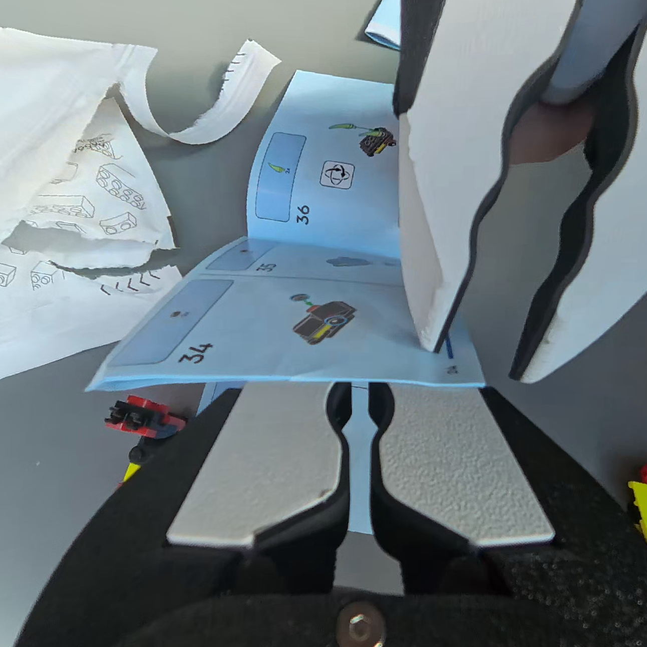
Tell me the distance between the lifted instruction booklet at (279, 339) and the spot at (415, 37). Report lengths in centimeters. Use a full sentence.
Measured in 3D, the distance from the lifted instruction booklet at (279, 339) to the spot at (415, 37) is 7.8 centimeters.
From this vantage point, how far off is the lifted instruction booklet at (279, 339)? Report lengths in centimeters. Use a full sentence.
The depth of the lifted instruction booklet at (279, 339) is 11.5 centimeters.
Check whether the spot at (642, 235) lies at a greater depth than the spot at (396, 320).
No.
